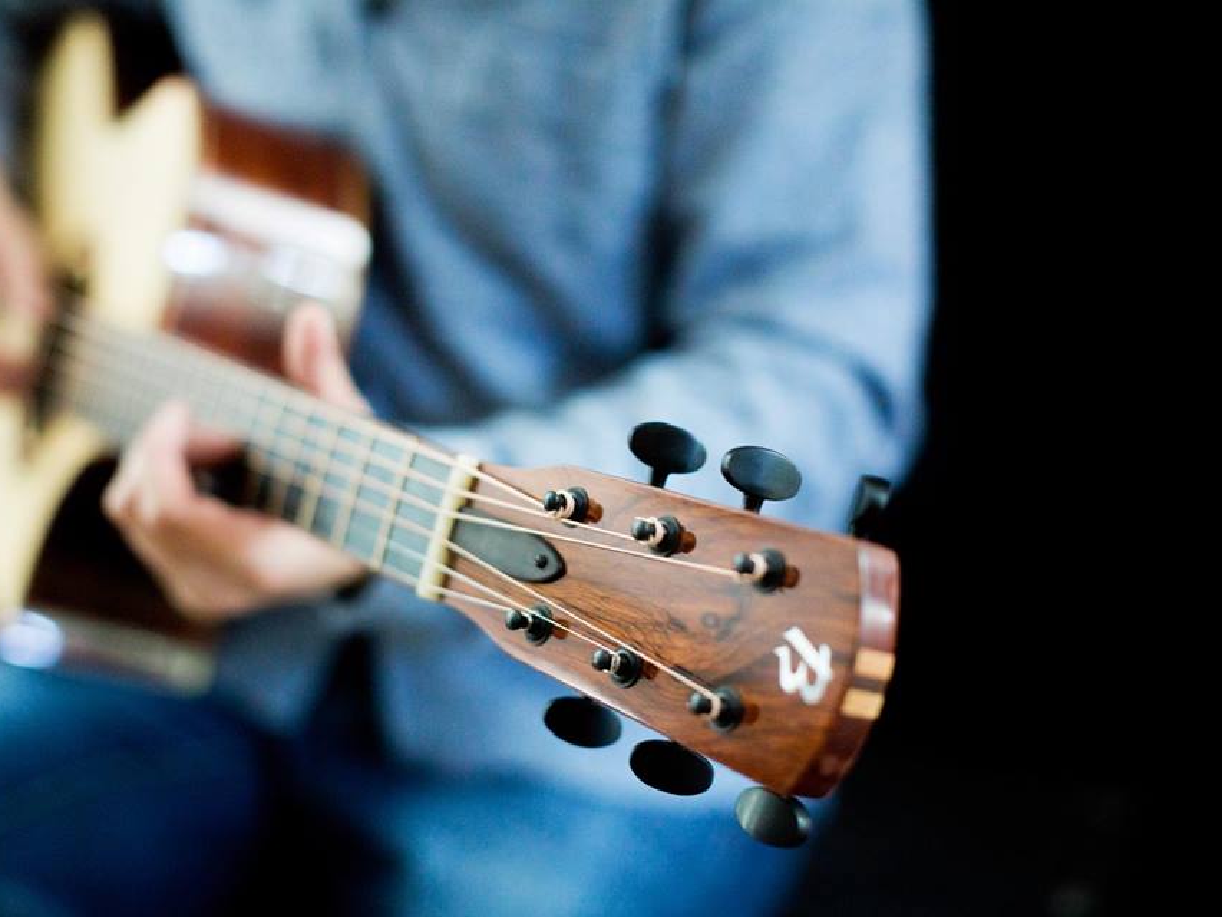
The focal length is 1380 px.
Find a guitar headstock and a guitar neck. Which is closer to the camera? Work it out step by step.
Guitar headstock: at (693, 623), depth ≈ 37.7 cm
Guitar neck: at (277, 442), depth ≈ 51.9 cm
Compare the depths: 37.7 < 51.9
Closer: guitar headstock
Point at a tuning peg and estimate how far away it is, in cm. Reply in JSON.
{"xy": [671, 768], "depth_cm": 37.6}
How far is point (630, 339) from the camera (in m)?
0.672
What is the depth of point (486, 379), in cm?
67.5
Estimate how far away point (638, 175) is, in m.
0.635
